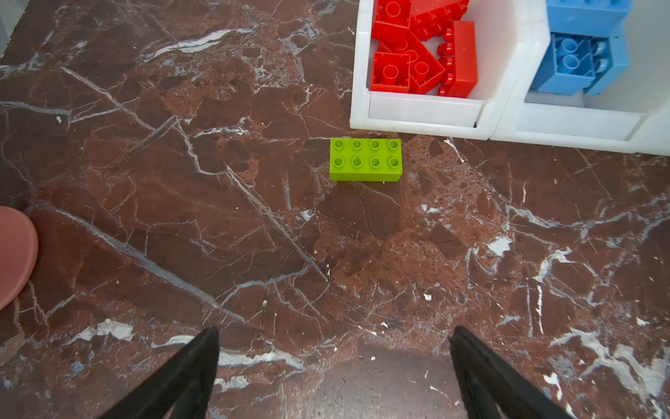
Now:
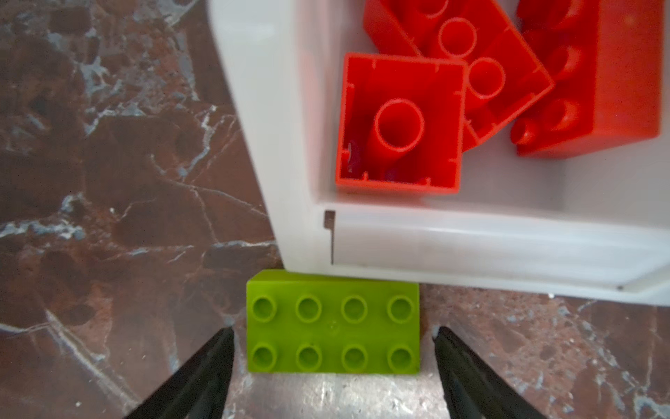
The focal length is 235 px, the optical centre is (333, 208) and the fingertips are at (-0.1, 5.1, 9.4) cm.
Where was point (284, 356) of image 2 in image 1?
[347, 161]
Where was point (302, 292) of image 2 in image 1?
[354, 139]
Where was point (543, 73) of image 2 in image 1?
[441, 66]
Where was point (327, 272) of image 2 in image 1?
[366, 123]
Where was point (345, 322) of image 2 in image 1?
[371, 148]
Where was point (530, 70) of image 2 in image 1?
[437, 65]
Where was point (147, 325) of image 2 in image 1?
[274, 172]
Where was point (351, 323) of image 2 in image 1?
[373, 149]
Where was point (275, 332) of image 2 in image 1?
[343, 152]
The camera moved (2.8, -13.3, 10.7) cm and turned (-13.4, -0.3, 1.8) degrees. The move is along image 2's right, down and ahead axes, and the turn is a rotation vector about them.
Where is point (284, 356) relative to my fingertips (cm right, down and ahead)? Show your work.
Match in image 1: (347, 161)
Lens distortion: small
Without the rotation = (347, 161) rotated by (13.4, 0.3, -1.8) degrees = (347, 99)
Parallax in y = 99 − 356 = -257 px
Pixels from centre = 99 − 208 = -109 px
Depth = (focal length × move down − pixels from centre × move ahead) ÷ parallax = (235 × (-13.3) − (-109) × 10.7) ÷ (-257) = (-3125.5 − (-1166.3)) ÷ (-257) = -1959.2 ÷ (-257) = 7.6 cm
Right of the camera ≈ -1.6 cm
Down from the camera ≈ 4.5 cm
From the fingertips = (right, down, depth) − fingertips = (-1.6, 4.5, 7.6) − (-0.1, 5.1, 9.4) = (-1.5, -0.6, -1.8) cm
Is that point where the fingertips would close? maybe
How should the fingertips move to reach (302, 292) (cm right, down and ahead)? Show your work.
Match in image 1: (354, 139)
Lens distortion: small
Without the rotation = (354, 139) rotated by (13.4, 0.3, -1.8) degrees = (354, 73)
Parallax in y = 73 − 292 = -219 px
Pixels from centre = 73 − 208 = -135 px
Depth = (focal length × move down − pixels from centre × move ahead) ÷ parallax = (235 × (-13.3) − (-135) × 10.7) ÷ (-219) = (-3125.5 − (-1444.5)) ÷ (-219) = -1681 ÷ (-219) = 7.7 cm
Right of the camera ≈ -1.0 cm
Down from the camera ≈ 2.6 cm
From the fingertips = (right, down, depth) − fingertips = (-1.0, 2.6, 7.7) − (-0.1, 5.1, 9.4) = (-0.9, -2.5, -1.7) cm
Is that point where the fingertips would close? no
